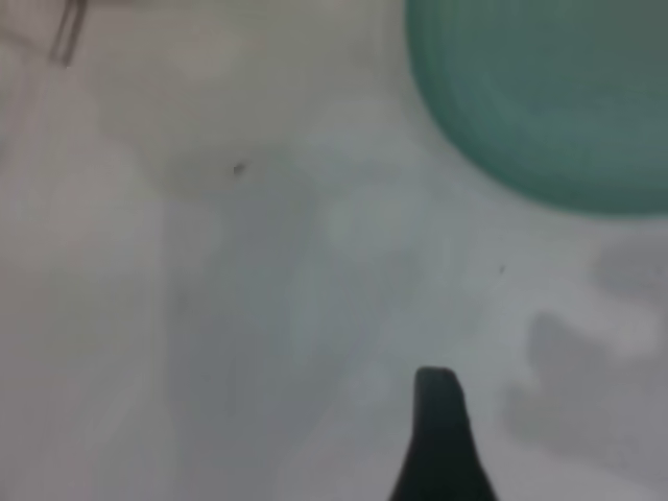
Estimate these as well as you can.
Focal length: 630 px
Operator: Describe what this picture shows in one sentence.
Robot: A blurry view of a pale, shadowed surface with a rounded green object at the upper right, a dark finger-like shape at the bottom, and a thin dark item at the top left edge.
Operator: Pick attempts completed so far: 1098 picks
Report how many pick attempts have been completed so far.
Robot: 1098 picks have been completed so far.
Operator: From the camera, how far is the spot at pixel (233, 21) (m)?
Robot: Roughly 0.370 m.
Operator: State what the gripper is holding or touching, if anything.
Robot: The gripper doesn't appear to be holding or touching anything.
